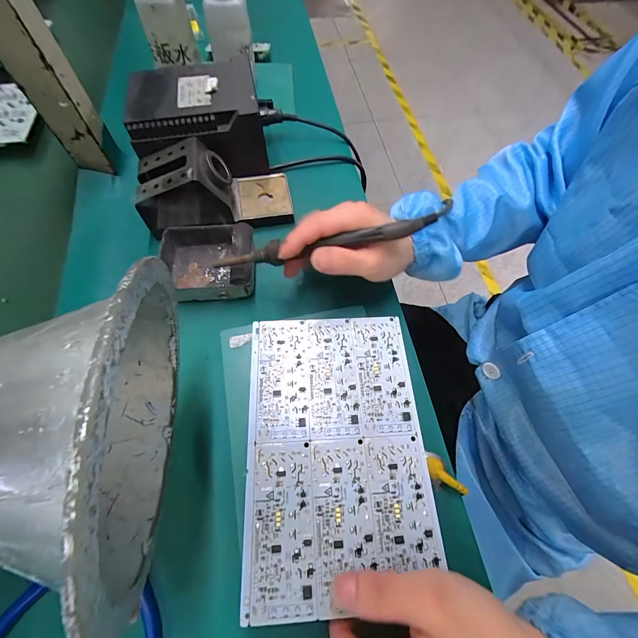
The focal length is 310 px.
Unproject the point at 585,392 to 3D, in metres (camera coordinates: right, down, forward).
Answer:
(0.189, 0.052, 0.221)

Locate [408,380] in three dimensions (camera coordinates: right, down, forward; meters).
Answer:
(0.077, 0.053, 0.267)

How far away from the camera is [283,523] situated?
8.53 inches

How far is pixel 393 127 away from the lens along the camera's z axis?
5.442ft

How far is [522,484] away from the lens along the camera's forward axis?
34.7 cm

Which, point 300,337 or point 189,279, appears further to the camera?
point 189,279

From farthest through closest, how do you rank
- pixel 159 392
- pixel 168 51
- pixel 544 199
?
pixel 168 51, pixel 544 199, pixel 159 392

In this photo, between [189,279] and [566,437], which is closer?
[566,437]

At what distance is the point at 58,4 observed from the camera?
66.5 cm

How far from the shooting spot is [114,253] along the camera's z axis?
0.357 metres

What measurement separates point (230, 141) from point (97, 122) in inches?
5.92

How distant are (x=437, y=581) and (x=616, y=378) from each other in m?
0.173

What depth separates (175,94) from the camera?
339mm

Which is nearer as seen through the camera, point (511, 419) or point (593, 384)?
point (593, 384)

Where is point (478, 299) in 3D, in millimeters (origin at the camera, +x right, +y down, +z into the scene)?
(275, -34, 535)

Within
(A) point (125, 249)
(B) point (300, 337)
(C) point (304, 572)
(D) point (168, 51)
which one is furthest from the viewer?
(D) point (168, 51)

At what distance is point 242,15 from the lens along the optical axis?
15.50 inches

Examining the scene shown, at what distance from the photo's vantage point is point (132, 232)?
14.15 inches

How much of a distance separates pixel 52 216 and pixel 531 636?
72.7cm

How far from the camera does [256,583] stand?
0.660ft

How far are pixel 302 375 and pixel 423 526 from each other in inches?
5.48

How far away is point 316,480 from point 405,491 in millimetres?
66

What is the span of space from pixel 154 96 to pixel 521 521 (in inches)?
24.87
